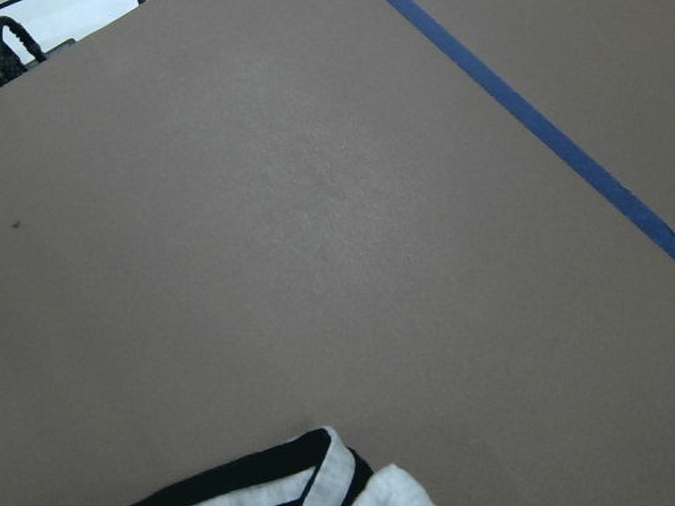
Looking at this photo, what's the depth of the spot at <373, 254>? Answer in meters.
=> roughly 0.260 meters
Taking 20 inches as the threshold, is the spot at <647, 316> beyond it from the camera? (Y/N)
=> N
